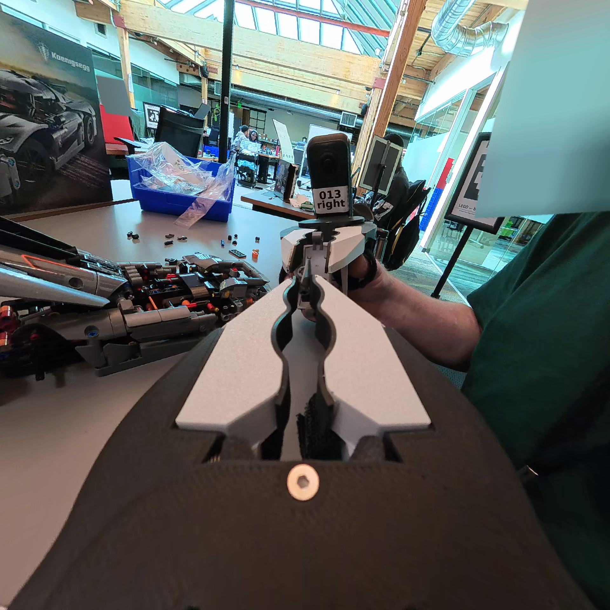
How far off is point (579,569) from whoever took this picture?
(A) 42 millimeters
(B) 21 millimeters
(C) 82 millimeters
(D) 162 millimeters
D
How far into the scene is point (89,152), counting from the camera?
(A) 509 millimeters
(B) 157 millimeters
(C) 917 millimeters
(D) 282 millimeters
A
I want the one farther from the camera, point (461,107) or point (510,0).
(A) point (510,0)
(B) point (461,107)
B
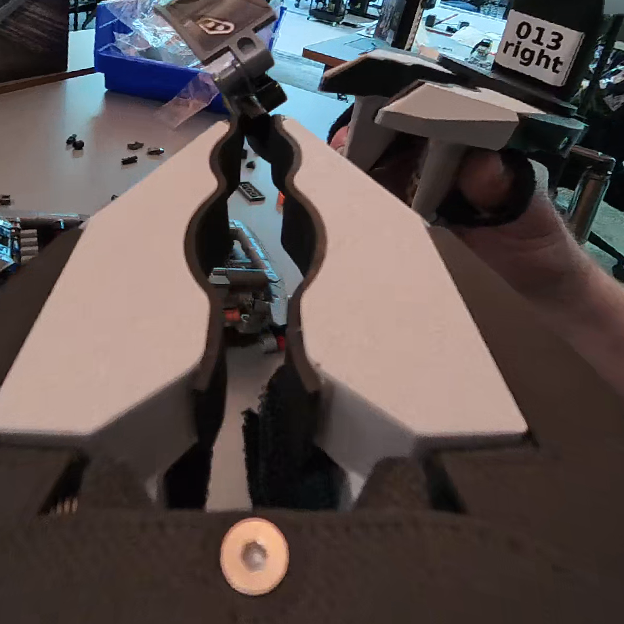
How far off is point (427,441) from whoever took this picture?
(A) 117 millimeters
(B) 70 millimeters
B
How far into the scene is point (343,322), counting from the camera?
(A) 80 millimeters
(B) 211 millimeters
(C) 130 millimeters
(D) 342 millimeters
A
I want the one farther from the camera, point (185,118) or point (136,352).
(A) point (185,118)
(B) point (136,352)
A
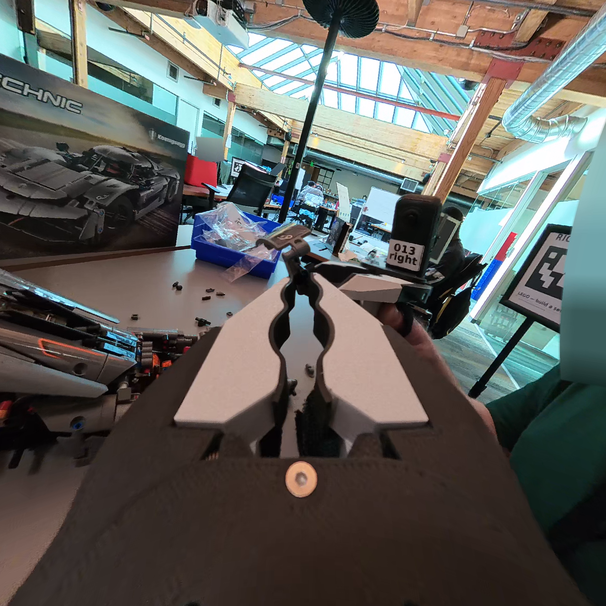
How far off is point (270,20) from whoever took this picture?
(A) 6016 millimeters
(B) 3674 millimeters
B
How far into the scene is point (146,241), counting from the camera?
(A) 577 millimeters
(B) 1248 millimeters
A
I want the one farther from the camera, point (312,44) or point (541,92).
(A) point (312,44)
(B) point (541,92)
A
